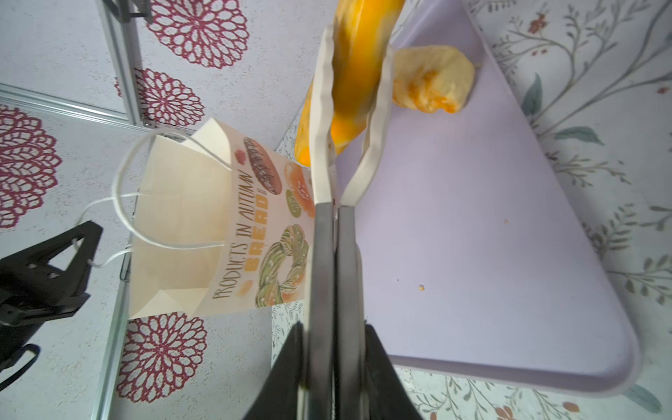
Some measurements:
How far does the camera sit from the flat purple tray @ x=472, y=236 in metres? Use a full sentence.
The flat purple tray @ x=472, y=236 is at a depth of 0.222 metres.
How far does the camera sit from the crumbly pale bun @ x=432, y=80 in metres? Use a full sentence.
The distance between the lens and the crumbly pale bun @ x=432, y=80 is 0.216 metres.
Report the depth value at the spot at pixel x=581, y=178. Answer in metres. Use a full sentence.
Relative to the camera, the spot at pixel x=581, y=178 sits at a depth of 0.165 metres.
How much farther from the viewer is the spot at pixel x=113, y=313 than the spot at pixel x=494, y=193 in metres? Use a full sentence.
Depth-wise, the spot at pixel x=113, y=313 exceeds the spot at pixel x=494, y=193 by 0.359 metres.
